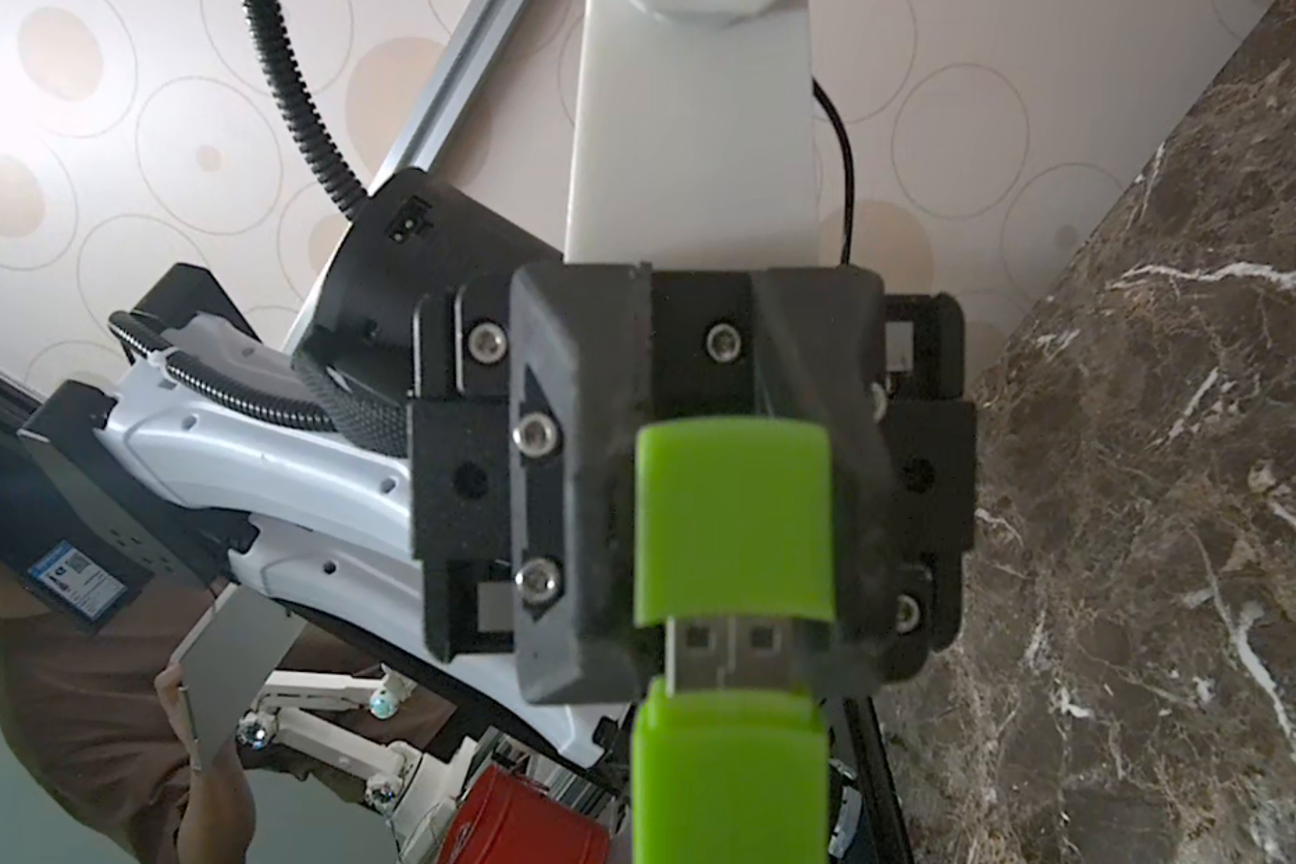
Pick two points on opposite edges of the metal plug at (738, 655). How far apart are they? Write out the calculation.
Real size ~ 1.2 cm
Edges: (668, 655), (801, 655)
Apparent size = 801 - 668 = 133 px
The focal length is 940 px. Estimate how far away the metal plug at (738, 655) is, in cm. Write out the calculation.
Depth = focal length * real size / apparent size = 940 * 1.2 / 133 = 8.5 cm
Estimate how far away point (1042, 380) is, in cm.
60.3
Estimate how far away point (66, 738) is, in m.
1.17
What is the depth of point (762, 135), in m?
0.16
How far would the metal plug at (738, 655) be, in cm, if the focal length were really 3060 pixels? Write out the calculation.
Depth = focal length * real size / apparent size = 3060 * 1.2 / 133 = 27.6 cm
